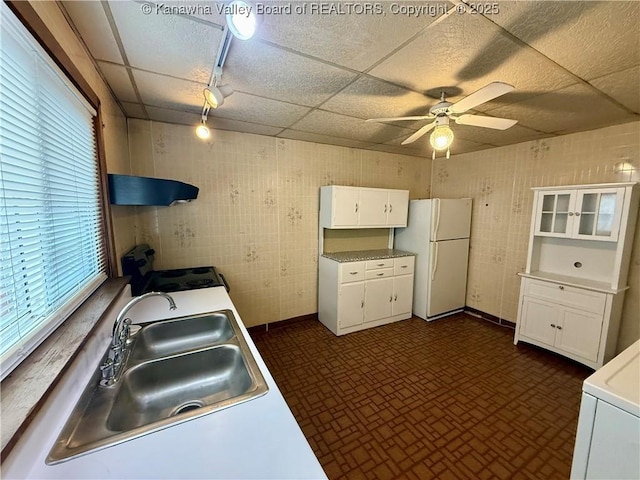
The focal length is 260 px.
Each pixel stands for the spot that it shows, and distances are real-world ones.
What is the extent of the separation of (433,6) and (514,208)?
2873 millimetres

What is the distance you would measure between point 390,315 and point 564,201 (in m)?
2.16

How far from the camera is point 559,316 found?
2502 millimetres

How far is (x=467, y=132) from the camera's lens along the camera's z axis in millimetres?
2658

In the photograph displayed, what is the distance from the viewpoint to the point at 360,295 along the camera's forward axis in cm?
305

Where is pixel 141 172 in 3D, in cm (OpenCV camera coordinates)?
(-166, -63, 239)

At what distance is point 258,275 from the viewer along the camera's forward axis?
3027mm

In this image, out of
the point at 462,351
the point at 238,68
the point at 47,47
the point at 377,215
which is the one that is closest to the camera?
the point at 47,47

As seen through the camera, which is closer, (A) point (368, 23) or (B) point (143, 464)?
(B) point (143, 464)

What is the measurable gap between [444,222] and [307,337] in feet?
7.27

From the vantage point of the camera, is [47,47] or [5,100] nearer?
[5,100]

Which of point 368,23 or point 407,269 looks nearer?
point 368,23

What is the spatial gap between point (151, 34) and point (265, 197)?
1818 millimetres

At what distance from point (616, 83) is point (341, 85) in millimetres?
1723

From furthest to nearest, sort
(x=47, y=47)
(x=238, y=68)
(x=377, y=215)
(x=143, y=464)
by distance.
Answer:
(x=377, y=215) > (x=238, y=68) > (x=47, y=47) > (x=143, y=464)

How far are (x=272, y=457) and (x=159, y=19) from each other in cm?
169

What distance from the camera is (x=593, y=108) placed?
2.01 m

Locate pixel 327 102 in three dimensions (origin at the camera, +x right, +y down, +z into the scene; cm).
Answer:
(6, -105, 197)

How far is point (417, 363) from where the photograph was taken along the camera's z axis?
2.46 m

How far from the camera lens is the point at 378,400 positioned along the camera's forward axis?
1.99m

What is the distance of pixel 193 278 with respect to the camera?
228 centimetres

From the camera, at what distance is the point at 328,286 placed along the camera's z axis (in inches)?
124

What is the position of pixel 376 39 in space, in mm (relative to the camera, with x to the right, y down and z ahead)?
(270, -958, 1231)
